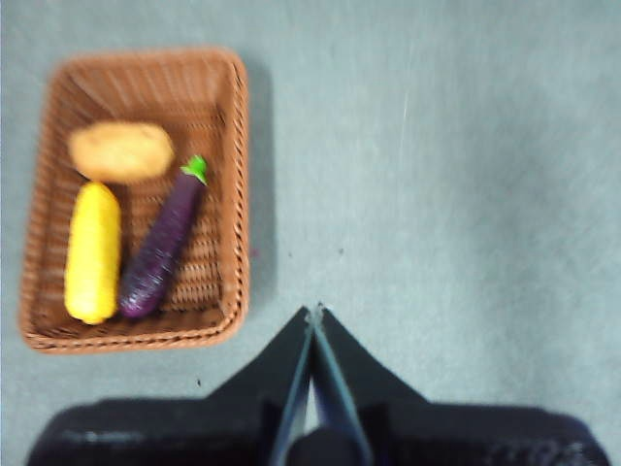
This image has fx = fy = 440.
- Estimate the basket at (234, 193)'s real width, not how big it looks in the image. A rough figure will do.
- Probably around 19cm.
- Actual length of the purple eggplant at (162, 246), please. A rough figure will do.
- I make the purple eggplant at (162, 246) about 17cm.
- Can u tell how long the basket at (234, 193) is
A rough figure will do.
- 29cm, roughly.
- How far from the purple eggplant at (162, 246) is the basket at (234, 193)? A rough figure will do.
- Estimated: 8cm.
